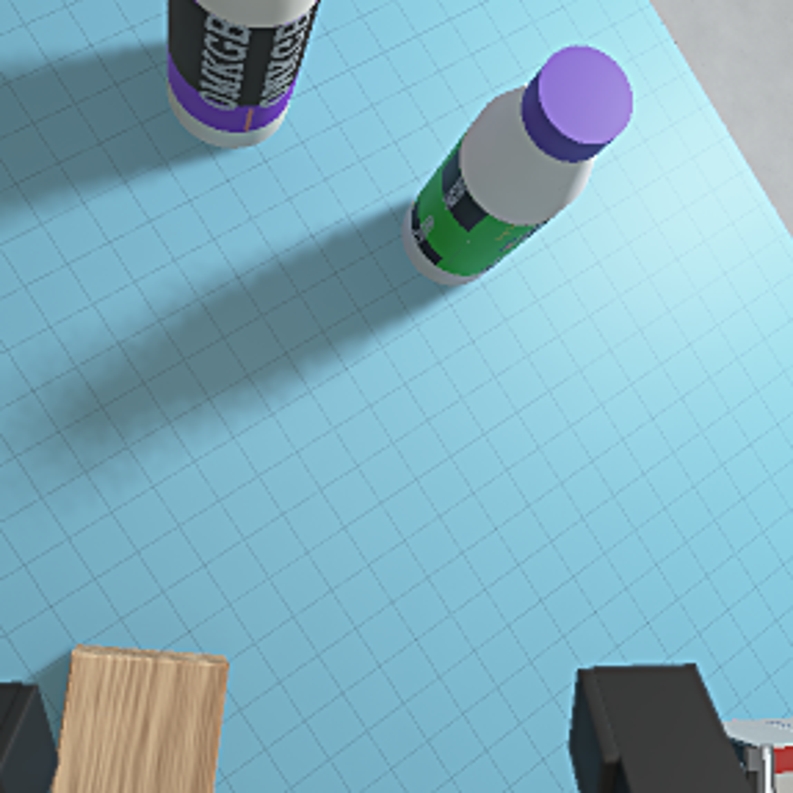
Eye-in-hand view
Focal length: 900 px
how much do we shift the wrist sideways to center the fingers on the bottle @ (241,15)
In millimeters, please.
Left 30mm.
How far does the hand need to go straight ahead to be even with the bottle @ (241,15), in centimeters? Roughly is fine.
21cm.
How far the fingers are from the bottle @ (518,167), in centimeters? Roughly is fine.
21cm.
